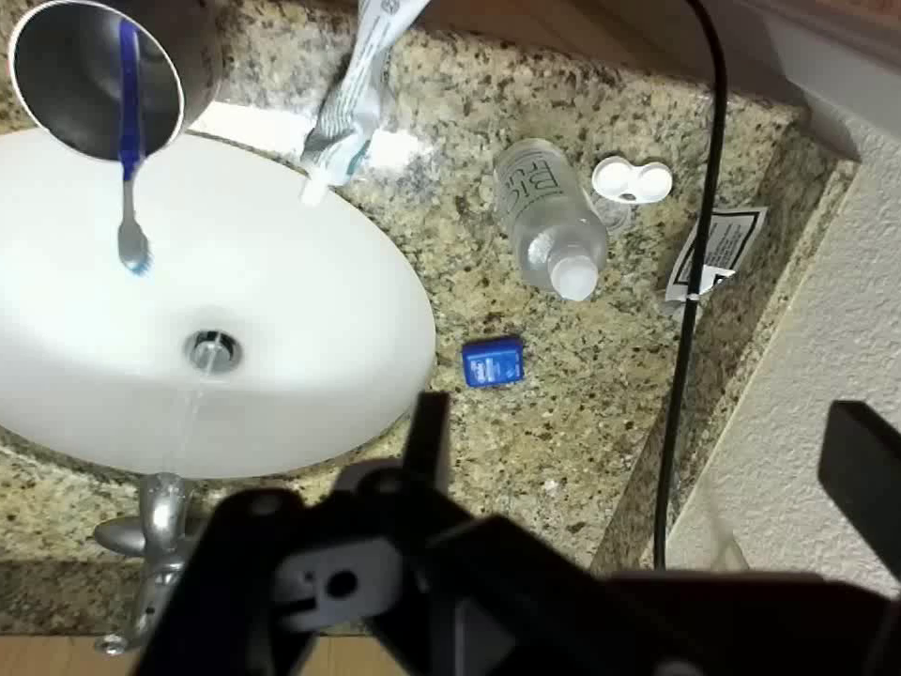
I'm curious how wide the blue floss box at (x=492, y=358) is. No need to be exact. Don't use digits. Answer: Fifty millimetres.
